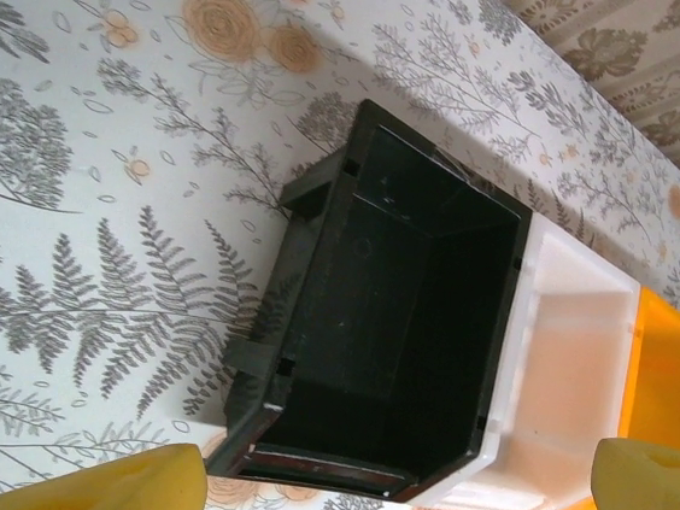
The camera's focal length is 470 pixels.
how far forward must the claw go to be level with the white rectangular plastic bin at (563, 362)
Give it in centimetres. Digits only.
23
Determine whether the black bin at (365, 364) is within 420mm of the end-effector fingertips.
yes
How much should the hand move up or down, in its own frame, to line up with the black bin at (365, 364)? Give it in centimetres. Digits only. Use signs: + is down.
10
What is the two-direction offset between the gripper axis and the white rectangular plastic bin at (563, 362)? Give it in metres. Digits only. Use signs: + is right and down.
0.13, 0.13
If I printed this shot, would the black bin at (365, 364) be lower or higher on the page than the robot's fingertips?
higher
